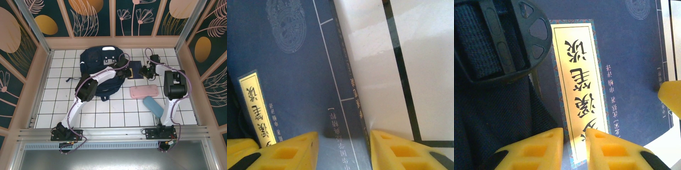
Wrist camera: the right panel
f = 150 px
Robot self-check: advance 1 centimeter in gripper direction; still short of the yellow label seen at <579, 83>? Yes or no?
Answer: Yes.
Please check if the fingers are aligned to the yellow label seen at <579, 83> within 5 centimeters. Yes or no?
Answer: Yes.
